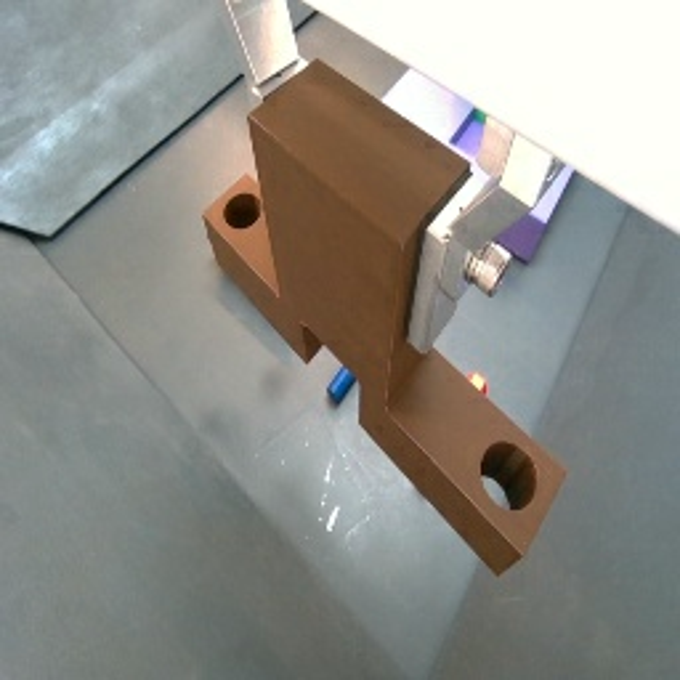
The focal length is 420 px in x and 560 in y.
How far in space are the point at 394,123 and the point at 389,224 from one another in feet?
0.098

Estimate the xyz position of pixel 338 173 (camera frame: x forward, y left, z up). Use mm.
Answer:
(110, -2, 33)

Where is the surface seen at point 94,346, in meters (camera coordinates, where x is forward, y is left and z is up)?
(0.412, 0.238, -0.005)

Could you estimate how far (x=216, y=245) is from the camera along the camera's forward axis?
0.686ft

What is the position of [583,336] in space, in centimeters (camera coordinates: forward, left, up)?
(43.4, -26.4, 0.3)

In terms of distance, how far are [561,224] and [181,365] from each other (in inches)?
18.42

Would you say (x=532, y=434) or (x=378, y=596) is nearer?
(x=378, y=596)

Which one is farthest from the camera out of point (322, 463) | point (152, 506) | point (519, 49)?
point (322, 463)

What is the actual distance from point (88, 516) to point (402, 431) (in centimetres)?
24.2

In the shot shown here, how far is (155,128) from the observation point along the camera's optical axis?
1.868 ft

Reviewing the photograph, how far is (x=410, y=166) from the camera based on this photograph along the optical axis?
110mm

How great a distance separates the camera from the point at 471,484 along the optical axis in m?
0.143

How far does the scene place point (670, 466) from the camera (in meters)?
0.295

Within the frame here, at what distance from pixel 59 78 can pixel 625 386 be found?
67.1 centimetres

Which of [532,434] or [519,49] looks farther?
[532,434]

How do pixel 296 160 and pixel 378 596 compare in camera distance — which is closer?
pixel 296 160

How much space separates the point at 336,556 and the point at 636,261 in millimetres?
397

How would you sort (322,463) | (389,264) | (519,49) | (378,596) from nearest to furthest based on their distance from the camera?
(519,49)
(389,264)
(378,596)
(322,463)

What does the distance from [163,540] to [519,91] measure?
0.310m

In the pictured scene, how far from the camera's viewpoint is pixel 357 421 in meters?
0.411

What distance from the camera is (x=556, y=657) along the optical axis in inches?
10.56

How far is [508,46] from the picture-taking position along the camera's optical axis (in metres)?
0.064

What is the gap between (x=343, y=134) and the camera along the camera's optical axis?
116 millimetres
